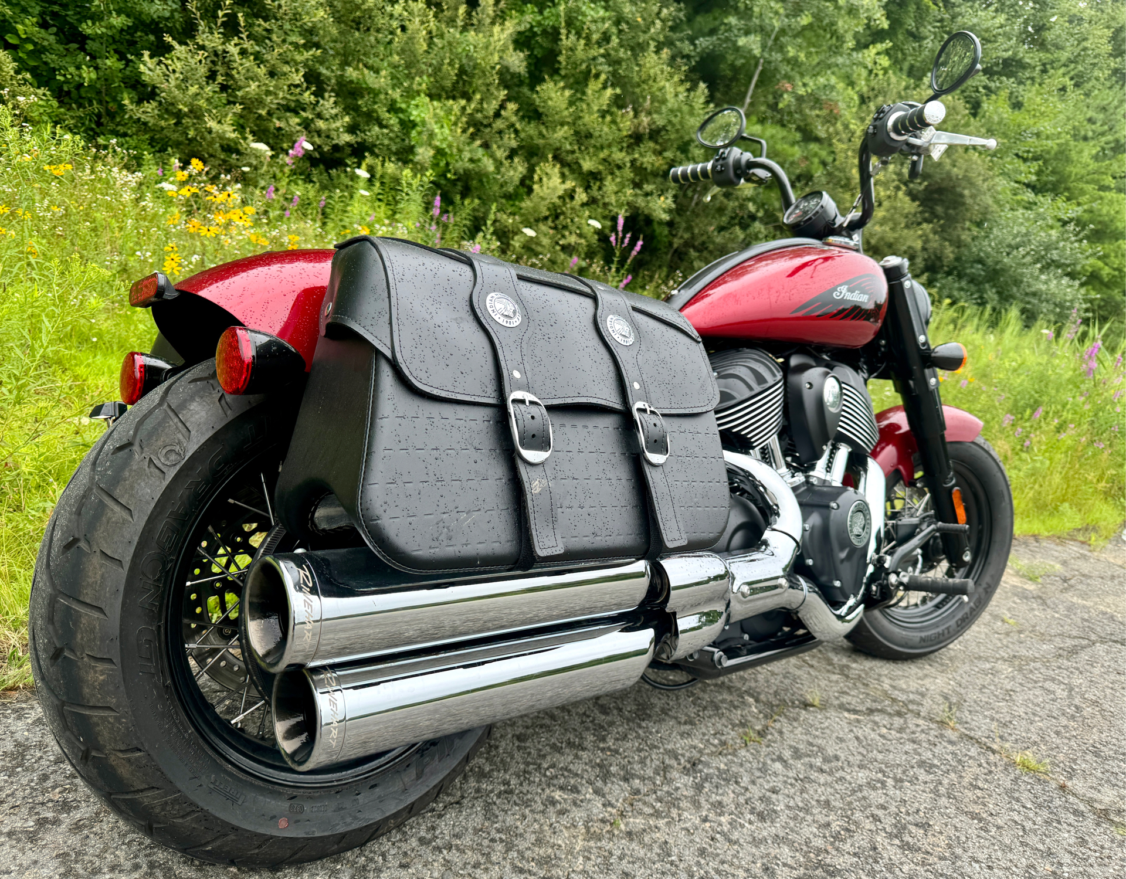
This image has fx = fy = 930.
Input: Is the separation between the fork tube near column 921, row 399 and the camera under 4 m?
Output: Yes.
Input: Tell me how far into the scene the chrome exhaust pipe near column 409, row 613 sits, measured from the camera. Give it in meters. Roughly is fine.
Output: Somewhere near 1.02 m.
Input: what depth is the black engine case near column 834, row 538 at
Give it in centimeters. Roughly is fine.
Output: About 149 cm.
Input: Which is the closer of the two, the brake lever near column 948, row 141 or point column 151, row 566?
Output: Should be point column 151, row 566.
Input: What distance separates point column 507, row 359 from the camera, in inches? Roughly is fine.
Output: Maybe 43 in.
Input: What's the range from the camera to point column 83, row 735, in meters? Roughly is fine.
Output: 1.02 m.
